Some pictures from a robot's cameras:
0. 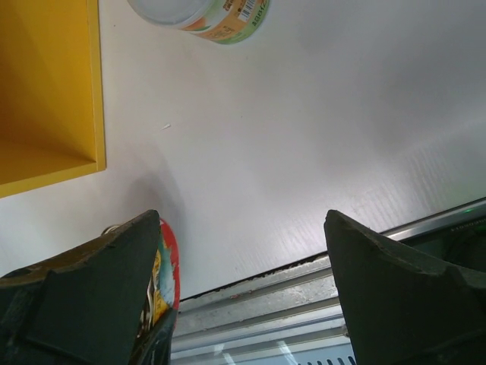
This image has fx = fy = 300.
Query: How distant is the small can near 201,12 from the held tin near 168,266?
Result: 21.5 cm
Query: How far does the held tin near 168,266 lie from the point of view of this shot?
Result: 28.2 cm
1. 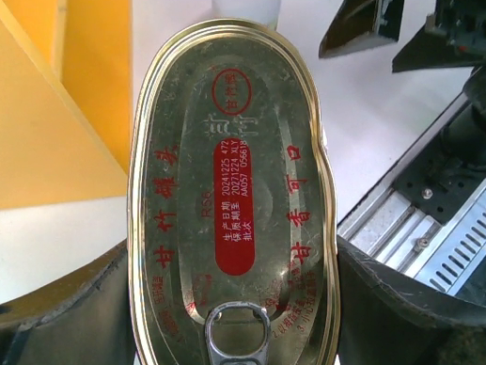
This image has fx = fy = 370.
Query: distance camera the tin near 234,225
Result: 12.5 cm
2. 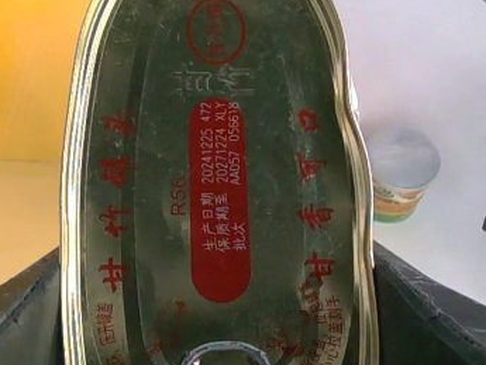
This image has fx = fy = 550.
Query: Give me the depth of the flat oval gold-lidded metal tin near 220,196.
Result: 12.8 cm
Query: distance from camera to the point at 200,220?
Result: 12.6 cm
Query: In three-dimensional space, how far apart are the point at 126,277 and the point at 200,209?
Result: 2.3 cm
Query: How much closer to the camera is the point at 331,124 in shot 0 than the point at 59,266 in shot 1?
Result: 14.3 cm
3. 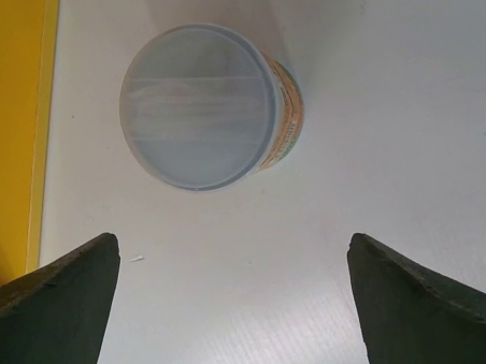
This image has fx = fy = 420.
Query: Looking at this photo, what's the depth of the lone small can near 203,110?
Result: 18.6 cm
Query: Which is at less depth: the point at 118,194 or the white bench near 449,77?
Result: the white bench near 449,77
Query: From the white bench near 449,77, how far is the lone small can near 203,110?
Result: 14.2 cm
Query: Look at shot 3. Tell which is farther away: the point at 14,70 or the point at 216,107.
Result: the point at 14,70
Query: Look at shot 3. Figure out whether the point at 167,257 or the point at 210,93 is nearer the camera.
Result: the point at 210,93
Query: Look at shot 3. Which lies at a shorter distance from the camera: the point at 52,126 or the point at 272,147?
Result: the point at 272,147
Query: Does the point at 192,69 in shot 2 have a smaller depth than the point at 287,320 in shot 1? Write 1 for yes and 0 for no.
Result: 0
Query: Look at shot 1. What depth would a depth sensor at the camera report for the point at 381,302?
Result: 8.7 cm
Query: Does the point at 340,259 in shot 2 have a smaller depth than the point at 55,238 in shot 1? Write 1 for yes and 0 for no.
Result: 1
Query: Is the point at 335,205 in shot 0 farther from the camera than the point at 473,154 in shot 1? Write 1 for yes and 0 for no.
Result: 0
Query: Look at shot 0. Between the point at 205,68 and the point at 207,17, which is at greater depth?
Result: the point at 205,68
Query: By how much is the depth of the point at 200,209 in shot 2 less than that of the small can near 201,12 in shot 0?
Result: 4.7 cm
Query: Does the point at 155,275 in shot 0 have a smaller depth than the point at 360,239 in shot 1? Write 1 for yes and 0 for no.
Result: 1
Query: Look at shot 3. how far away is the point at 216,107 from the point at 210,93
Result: 0.7 cm
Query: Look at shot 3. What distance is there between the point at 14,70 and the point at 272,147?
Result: 22.3 cm
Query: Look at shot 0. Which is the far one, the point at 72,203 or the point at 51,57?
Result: the point at 72,203
